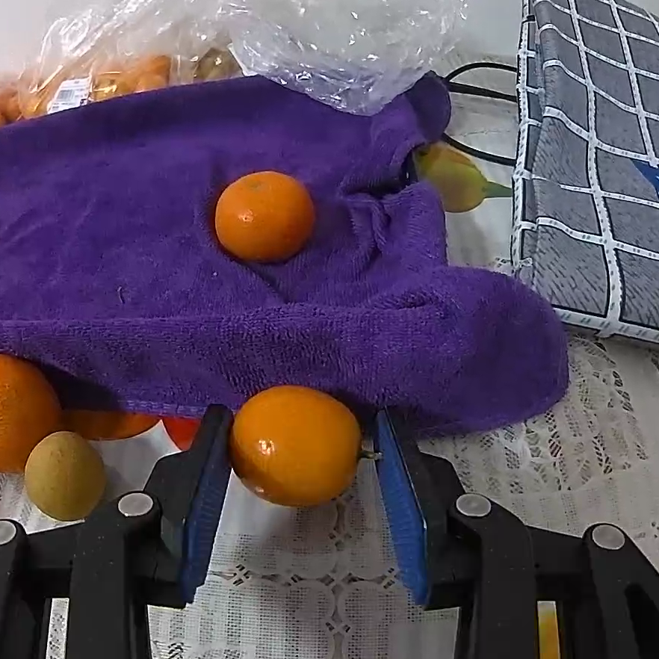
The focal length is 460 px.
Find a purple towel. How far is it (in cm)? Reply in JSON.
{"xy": [93, 269], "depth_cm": 20.0}
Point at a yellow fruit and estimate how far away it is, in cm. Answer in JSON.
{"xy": [64, 471], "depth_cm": 11.4}
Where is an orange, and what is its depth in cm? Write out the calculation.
Location: (293, 441)
Edge pixels: (232, 430), (356, 462)
Size in the image = √((356 - 232)² + (462 - 430)²) = 128 px
Real size ≈ 3.1 cm
Distance = focal length × real size / size in the image = 460 × 3.1 / 128 = 11.1 cm
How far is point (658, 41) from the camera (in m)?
0.22
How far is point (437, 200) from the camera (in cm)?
15.6
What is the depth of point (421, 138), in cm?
19.8
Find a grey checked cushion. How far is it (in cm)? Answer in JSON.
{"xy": [600, 246], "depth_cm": 15.3}
